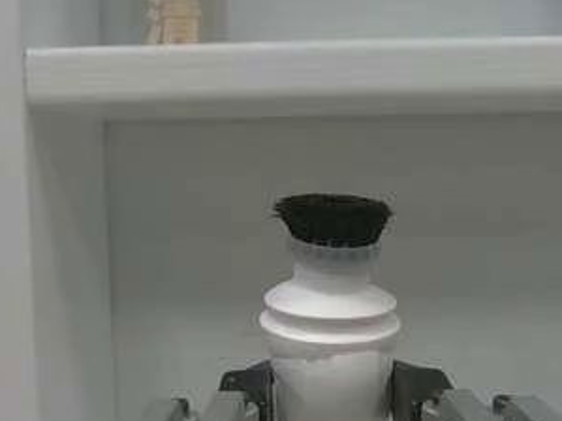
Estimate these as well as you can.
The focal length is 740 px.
the spot at (128, 282) camera range: 331 millimetres
the spot at (508, 284) distance to camera: 327 millimetres
shallower of the spot at (508, 247) and the spot at (79, 49): the spot at (79, 49)
